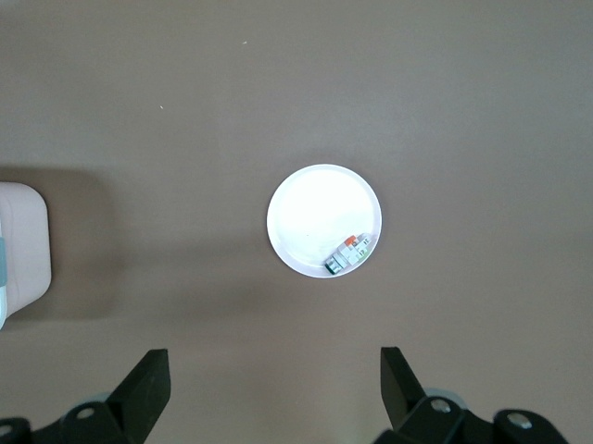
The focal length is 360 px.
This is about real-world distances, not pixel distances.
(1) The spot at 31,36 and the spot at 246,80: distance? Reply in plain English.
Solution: It's about 34.2cm.
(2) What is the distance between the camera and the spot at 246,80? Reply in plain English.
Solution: 56.8cm or so.
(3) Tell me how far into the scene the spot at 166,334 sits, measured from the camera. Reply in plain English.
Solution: It's about 61.6cm away.
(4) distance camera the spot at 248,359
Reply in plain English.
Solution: Approximately 62.3cm.
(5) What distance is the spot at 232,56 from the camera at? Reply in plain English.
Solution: Roughly 56.4cm.
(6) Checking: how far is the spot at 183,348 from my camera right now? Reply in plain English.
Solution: The spot at 183,348 sits about 62.0cm away.
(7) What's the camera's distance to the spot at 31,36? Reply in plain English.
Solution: 55.8cm, roughly.
